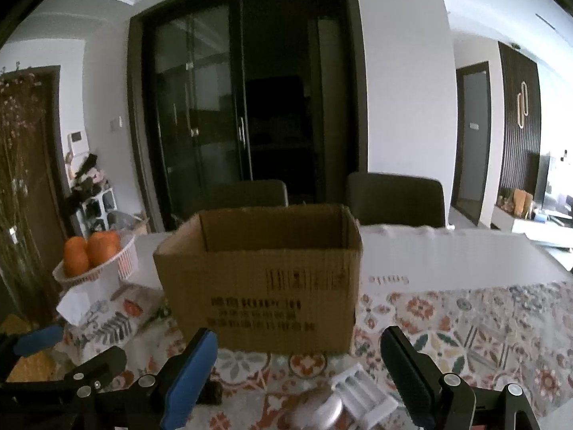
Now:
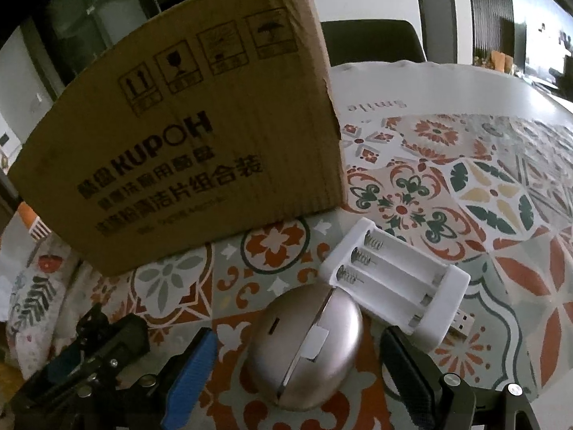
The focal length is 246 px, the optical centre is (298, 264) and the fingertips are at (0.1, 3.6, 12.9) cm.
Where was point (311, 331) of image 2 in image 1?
[318, 408]
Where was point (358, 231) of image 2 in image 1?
[352, 369]
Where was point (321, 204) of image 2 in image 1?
[336, 350]
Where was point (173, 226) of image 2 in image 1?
[254, 337]
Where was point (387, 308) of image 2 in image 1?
[353, 407]
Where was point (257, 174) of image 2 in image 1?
[311, 331]
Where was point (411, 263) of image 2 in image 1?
[372, 391]
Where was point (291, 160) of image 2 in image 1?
[329, 329]
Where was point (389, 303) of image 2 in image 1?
[355, 405]
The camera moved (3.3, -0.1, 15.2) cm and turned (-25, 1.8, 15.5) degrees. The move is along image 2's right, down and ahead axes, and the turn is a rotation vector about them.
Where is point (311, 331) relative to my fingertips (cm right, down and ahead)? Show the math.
Same point in image 1: (318, 408)
Lens distortion: too large to triangulate
Depth ~ 9.9 cm
Right of the camera = (x - centre x) * depth / focal length = (311 - 298) * 9.9 / 246 = 0.5 cm
Down from the camera = (y - centre y) * depth / focal length = (331 - 264) * 9.9 / 246 = 2.7 cm
From the fingertips = (right, down, depth) - fingertips = (0.5, 2.7, 9.9) - (0.1, 3.6, 12.9) = (0.4, -0.9, -3.0) cm
Between the fingers? maybe
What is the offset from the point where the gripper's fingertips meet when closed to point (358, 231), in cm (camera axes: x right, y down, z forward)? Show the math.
Same point in image 1: (352, 369)
Lens distortion: too large to triangulate
Depth ~ 13.5 cm
Right of the camera = (x - centre x) * depth / focal length = (358 - 298) * 13.5 / 246 = 3.3 cm
Down from the camera = (y - centre y) * depth / focal length = (231 - 264) * 13.5 / 246 = -1.8 cm
From the fingertips = (right, down, depth) - fingertips = (3.3, -1.8, 13.5) - (0.1, 3.6, 12.9) = (3.2, -5.4, 0.6) cm
Between the fingers? no
